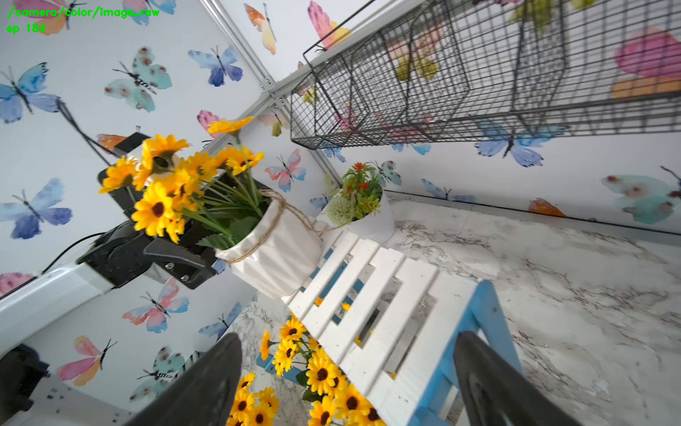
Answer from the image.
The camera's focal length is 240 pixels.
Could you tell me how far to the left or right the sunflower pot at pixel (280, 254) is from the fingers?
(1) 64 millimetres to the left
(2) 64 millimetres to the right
1
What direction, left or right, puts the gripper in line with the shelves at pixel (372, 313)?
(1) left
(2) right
2
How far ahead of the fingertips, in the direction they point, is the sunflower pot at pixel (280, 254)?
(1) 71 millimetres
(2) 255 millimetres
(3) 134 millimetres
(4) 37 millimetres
3
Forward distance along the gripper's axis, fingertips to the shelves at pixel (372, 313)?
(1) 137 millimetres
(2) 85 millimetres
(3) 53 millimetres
2
